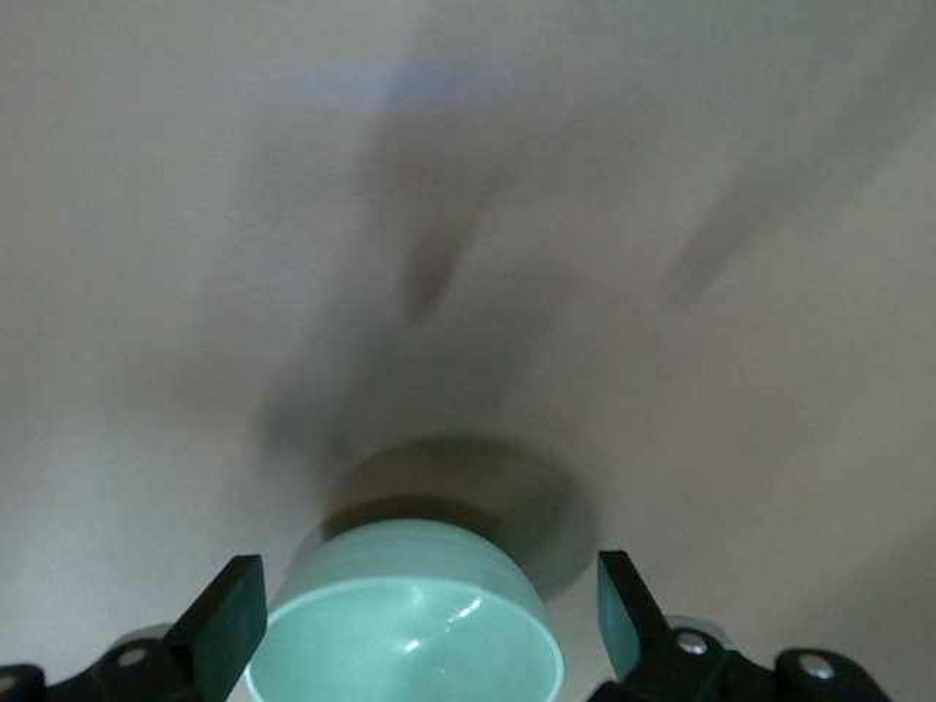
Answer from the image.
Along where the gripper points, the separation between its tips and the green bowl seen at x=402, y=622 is one hundred four millimetres.
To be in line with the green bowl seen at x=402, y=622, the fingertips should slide twenty-two millimetres left.
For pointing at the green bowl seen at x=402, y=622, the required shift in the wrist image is down.
